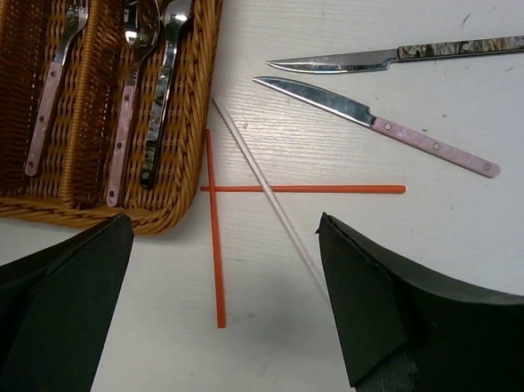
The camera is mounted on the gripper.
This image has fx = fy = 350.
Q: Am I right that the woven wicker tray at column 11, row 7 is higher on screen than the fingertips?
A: yes
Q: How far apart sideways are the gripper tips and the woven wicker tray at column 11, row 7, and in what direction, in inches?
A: 8.0 inches left
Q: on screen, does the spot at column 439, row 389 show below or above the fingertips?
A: below
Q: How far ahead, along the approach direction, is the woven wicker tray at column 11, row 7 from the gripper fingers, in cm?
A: 23.9 centimetres
